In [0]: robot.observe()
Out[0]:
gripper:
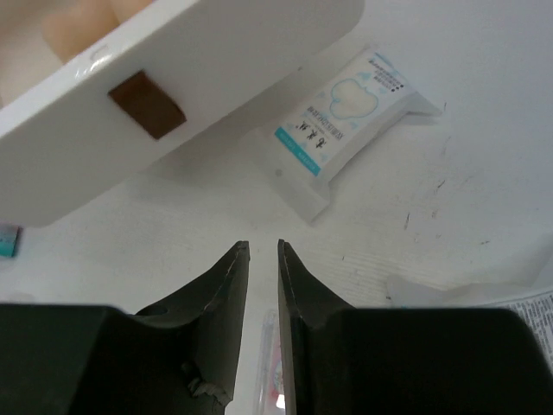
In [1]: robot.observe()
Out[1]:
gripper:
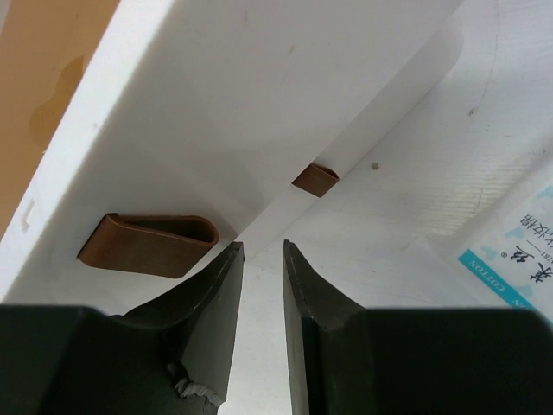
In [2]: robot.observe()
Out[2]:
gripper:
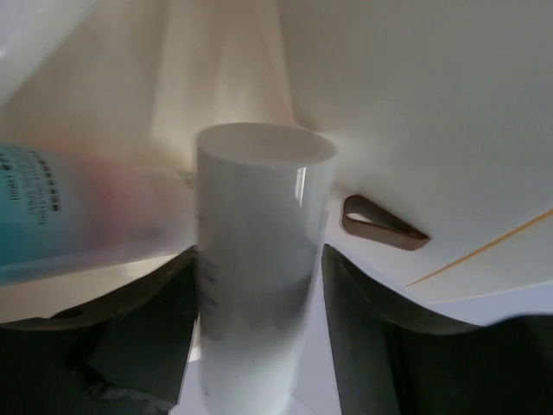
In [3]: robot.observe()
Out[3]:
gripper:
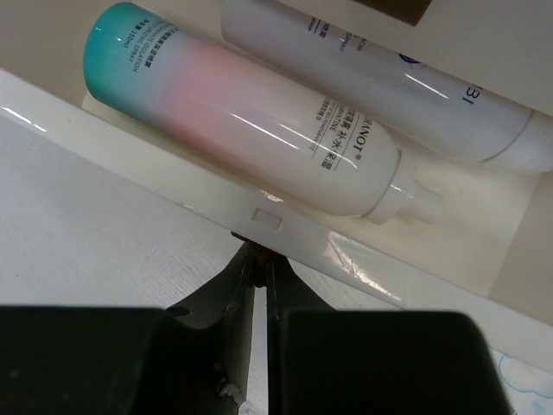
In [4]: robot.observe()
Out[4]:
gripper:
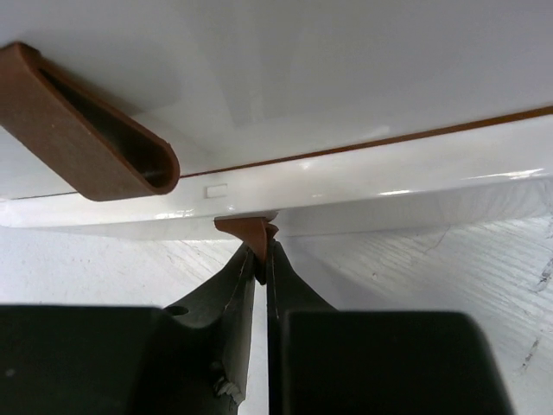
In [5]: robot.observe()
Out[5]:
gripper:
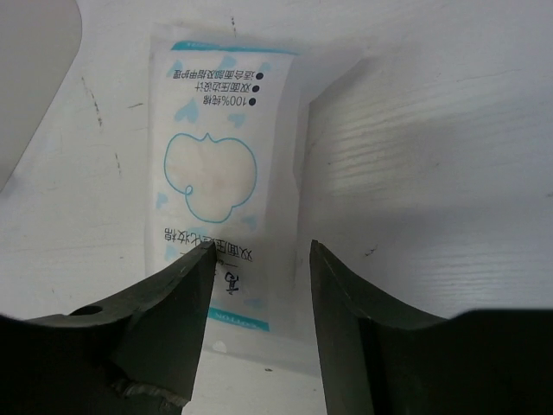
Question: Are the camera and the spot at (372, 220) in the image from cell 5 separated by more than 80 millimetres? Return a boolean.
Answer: True

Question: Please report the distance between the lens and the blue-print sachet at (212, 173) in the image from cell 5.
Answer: 137 millimetres

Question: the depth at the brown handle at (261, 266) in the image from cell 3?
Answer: 113 millimetres

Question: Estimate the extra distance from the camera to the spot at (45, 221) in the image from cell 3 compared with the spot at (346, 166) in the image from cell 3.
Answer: 124 millimetres

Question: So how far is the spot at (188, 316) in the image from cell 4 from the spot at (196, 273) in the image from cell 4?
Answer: 127 millimetres

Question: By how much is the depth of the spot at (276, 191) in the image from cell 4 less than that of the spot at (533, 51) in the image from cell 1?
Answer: 107 millimetres

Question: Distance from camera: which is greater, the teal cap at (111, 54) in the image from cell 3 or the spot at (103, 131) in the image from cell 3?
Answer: The teal cap at (111, 54) in the image from cell 3

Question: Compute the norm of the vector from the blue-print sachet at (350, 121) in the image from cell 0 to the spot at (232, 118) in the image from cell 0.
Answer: 146 millimetres

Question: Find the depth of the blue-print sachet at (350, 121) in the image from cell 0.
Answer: 295 millimetres

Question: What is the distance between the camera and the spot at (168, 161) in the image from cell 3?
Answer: 111 millimetres

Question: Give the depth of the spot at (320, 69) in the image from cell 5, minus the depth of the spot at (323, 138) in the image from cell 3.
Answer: 22 millimetres

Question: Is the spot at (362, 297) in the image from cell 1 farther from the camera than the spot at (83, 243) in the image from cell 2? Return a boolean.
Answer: True

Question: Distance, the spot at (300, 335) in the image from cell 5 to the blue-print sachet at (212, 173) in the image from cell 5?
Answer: 100 millimetres

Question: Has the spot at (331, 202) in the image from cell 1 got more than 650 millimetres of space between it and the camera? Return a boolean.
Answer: False

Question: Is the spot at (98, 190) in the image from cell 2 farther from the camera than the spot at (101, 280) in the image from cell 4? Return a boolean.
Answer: False

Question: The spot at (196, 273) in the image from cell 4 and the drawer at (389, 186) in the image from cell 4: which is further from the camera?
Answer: The spot at (196, 273) in the image from cell 4

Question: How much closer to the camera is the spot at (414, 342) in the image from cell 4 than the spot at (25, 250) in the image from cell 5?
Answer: 228 millimetres

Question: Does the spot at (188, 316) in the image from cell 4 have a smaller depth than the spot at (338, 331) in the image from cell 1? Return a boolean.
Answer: False

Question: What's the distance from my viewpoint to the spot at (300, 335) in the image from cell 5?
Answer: 180 millimetres

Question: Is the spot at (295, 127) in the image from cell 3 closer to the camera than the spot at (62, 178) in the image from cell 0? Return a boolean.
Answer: True

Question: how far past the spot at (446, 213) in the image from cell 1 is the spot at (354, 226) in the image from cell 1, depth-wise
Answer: 39 millimetres

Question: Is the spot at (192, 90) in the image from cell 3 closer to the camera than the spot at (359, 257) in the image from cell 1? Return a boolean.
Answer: True

